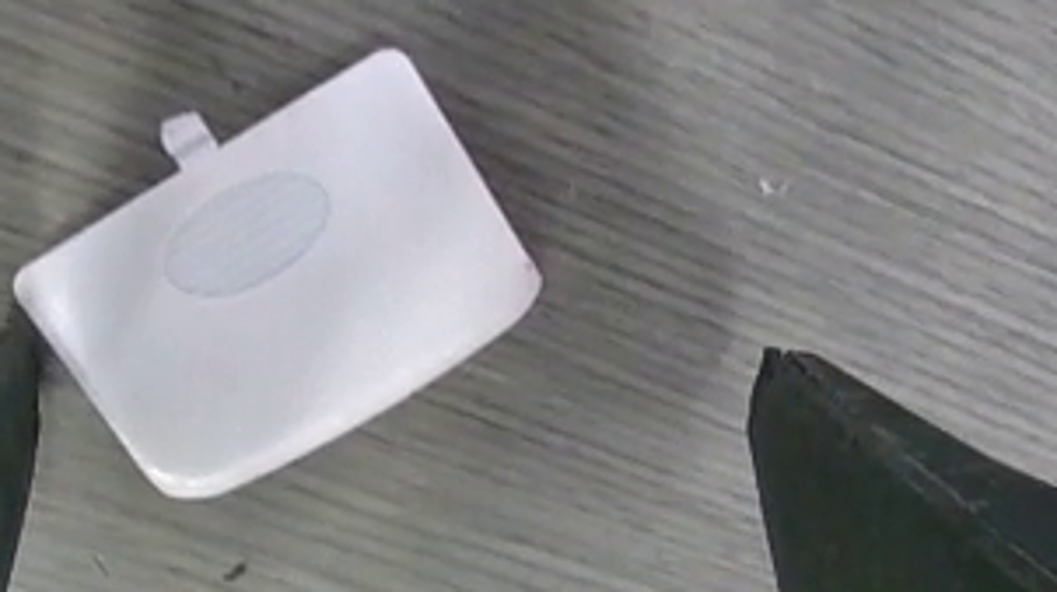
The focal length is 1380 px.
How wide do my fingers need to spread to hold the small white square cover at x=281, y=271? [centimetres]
4.7

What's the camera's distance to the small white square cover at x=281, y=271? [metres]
0.146

